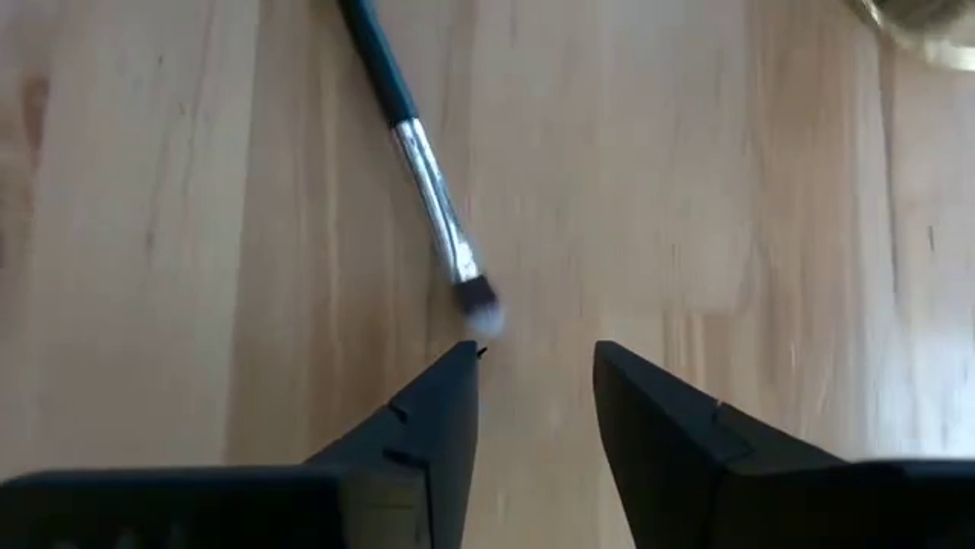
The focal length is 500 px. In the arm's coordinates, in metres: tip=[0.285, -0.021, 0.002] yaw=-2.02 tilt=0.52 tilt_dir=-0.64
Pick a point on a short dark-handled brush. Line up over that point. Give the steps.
Short dark-handled brush: at (479, 302)
Spot straight below the gripper: (533, 358)
Offset right in the picture: about -0.014 m
Offset up in the picture: about 0.013 m
Picture right, in the arm's axes = (cos(yaw), sin(yaw)) = (cos(-2.02), sin(-2.02)) = (-0.434, -0.901)
Picture up, in the arm's axes = (-sin(yaw), cos(yaw)) = (0.901, -0.434)
Move = offset right * picture right + offset up * picture up = -0.014 * (-0.434, -0.901) + 0.013 * (0.901, -0.434) = (0.018, 0.007) m
Target = tip + move = (0.285, -0.021) + (0.018, 0.007) = (0.303, -0.014) m
Distance to move = sqrt(0.018^2 + 0.007^2) = 0.019 m
Already lined up (within 0.02 m)? 0.019 < 0.02, so yes
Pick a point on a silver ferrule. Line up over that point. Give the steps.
Silver ferrule: at (454, 249)
Spot straight below the gripper: (533, 358)
Offset right in the picture: about -0.020 m
Offset up in the picture: about 0.027 m
Picture right, in the arm's axes = (cos(yaw), sin(yaw)) = (cos(-2.02), sin(-2.02)) = (-0.434, -0.901)
Picture up, in the arm's axes = (-sin(yaw), cos(yaw)) = (0.901, -0.434)
Move = offset right * picture right + offset up * picture up = -0.020 * (-0.434, -0.901) + 0.027 * (0.901, -0.434) = (0.033, 0.006) m
Target = tip + move = (0.285, -0.021) + (0.033, 0.006) = (0.318, -0.015) m
Distance to move = sqrt(0.033^2 + 0.006^2) = 0.034 m
Already lined up (within 0.02 m)? 0.034 >= 0.02, so no
